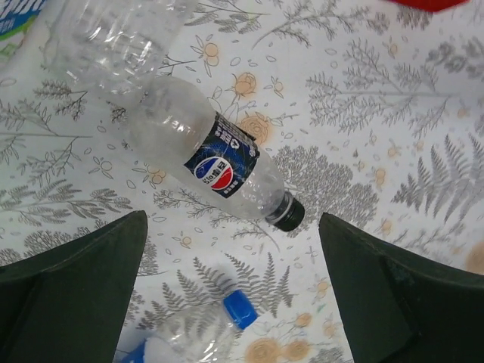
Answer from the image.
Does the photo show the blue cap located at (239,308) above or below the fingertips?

The blue cap located at (239,308) appears below the fingertips in the photo.

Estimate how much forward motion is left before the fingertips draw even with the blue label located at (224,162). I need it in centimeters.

About 5.5 centimeters along the axis.

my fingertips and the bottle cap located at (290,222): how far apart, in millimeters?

I estimate 107 millimeters.

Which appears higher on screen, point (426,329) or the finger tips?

In the frame, the finger tips appear higher than point (426,329).

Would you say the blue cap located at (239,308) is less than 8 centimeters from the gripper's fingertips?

no

